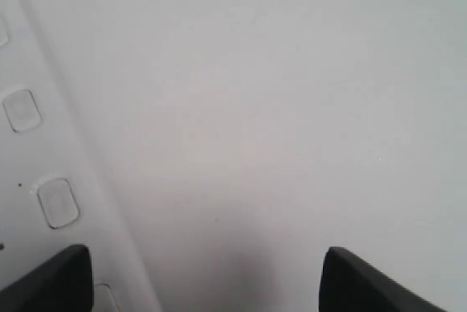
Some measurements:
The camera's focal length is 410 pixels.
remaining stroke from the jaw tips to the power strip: 4 centimetres
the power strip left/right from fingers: Left by 7 centimetres
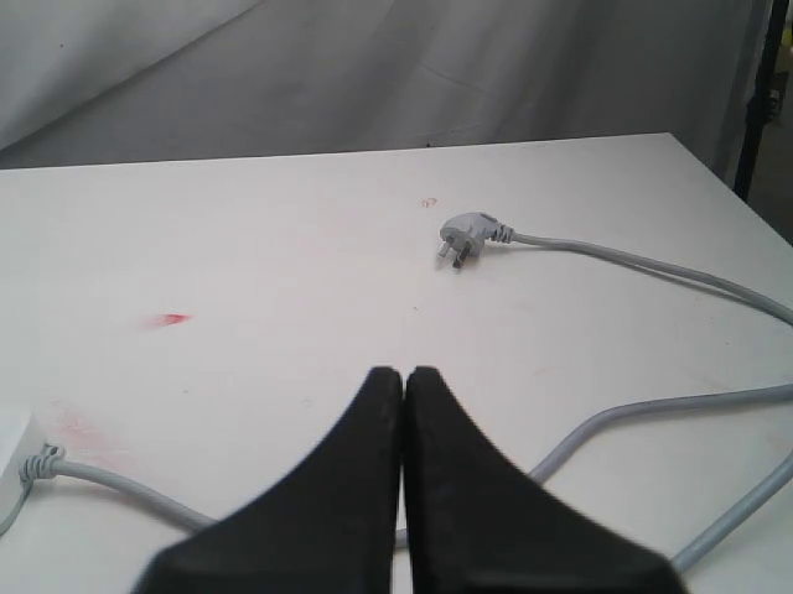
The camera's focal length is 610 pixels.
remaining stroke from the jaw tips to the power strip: 17 centimetres
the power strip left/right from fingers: Left by 19 centimetres
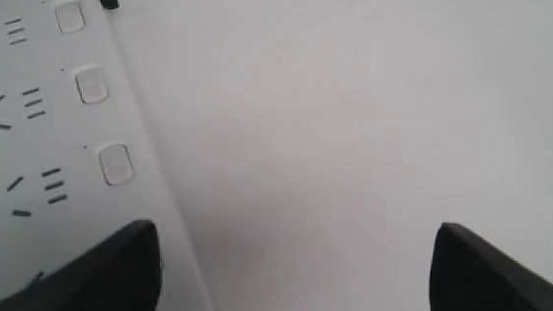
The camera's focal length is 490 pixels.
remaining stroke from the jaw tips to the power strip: 9 centimetres
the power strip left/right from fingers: Left by 9 centimetres
